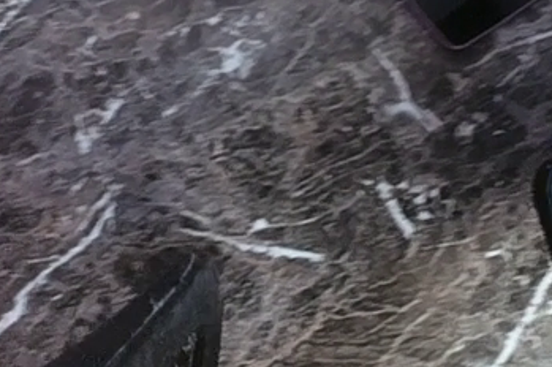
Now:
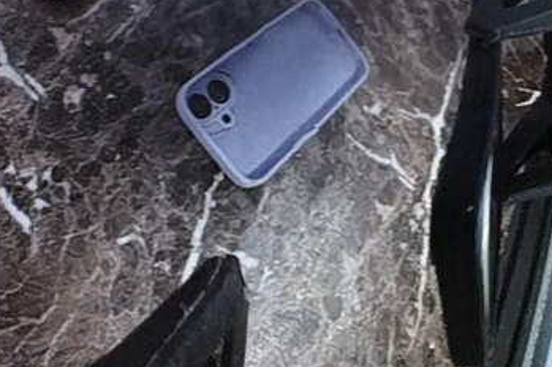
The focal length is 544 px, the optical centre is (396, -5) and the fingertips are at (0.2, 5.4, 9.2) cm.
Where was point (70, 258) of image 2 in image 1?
[441, 263]
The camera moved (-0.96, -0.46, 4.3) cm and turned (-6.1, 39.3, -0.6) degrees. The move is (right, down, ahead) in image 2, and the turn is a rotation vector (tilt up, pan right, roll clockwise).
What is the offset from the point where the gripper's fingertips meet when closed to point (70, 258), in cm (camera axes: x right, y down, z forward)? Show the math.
Match in image 1: (441, 263)
Lens distortion: too large to triangulate
Estimated depth: about 21.6 cm
Right of the camera: about -16.4 cm
Down from the camera: about 13.2 cm
Offset = (right, down, depth) - fingertips = (-16.4, 13.2, 21.6) - (0.2, 5.4, 9.2) = (-16.6, 7.8, 12.4) cm
Would the fingertips close on that exact spot? no
